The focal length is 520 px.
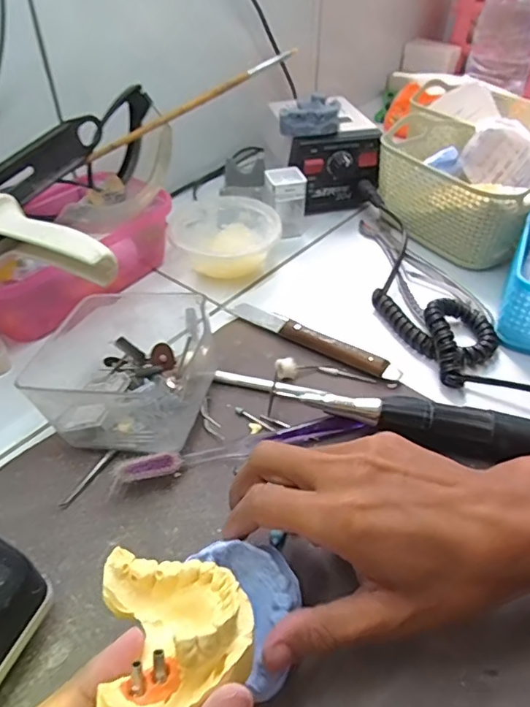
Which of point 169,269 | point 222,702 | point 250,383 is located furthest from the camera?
point 169,269

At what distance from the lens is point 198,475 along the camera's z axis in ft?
1.082

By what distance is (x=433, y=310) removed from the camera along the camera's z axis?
41.1 centimetres

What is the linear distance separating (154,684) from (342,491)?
106mm

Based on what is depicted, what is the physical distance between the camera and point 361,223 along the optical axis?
548 millimetres

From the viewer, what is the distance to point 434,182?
47.3 cm

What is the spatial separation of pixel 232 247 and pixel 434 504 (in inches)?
12.09

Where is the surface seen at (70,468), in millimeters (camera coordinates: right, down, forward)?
(-124, 73, 331)

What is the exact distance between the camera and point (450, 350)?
391mm

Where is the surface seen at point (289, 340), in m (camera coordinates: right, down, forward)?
(0.019, -0.010, 0.413)

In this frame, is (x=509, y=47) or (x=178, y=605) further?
(x=509, y=47)

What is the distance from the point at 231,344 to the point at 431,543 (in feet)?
0.777

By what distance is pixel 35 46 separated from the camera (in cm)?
41.7

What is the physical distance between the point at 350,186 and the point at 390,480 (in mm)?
399

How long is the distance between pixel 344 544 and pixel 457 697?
98mm

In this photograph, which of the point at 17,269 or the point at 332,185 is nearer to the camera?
the point at 17,269

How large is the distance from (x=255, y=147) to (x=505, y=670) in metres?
0.613

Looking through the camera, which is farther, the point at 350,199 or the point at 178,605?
the point at 350,199

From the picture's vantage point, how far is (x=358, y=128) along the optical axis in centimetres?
54.4

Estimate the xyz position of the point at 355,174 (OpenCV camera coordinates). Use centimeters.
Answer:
(9.6, -18.8, 54.8)

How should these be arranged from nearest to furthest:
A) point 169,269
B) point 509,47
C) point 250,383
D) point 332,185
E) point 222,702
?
point 222,702 → point 250,383 → point 169,269 → point 332,185 → point 509,47

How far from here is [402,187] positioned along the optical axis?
0.508 m

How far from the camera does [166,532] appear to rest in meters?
0.301
